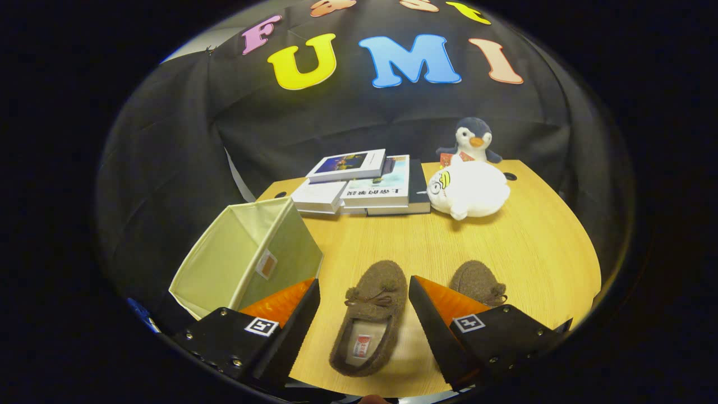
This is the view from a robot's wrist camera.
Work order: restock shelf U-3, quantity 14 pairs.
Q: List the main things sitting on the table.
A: Fabric bin, books, plush toys, brown slippers
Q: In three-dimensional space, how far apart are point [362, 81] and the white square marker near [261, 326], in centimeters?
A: 81.0 cm.
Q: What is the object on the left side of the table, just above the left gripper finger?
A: A pale green open storage bin
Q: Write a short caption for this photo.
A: Gripper over slippers on a wooden table
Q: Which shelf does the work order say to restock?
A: U-3
